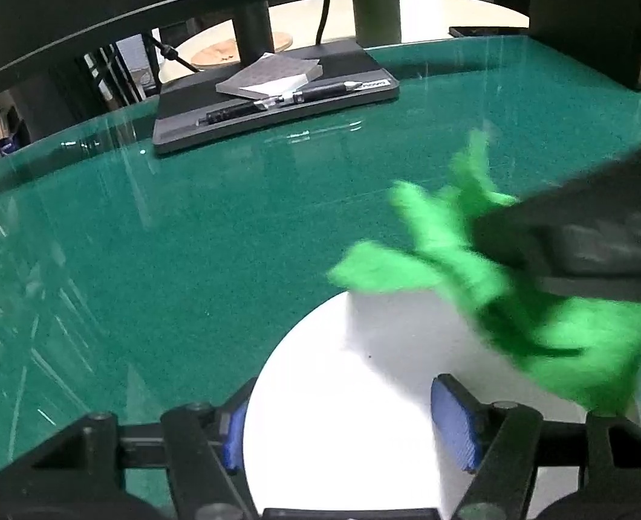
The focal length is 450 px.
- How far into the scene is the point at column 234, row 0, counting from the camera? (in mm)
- approximately 328 mm
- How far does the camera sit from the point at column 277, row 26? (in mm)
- approximately 841 mm
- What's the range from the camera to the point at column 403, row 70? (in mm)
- approximately 443 mm
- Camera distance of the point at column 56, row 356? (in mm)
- approximately 218 mm
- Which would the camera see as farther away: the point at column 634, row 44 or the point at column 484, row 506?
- the point at column 634, row 44
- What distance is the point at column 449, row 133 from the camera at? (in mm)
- approximately 329 mm
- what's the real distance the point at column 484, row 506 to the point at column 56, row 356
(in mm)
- approximately 237 mm
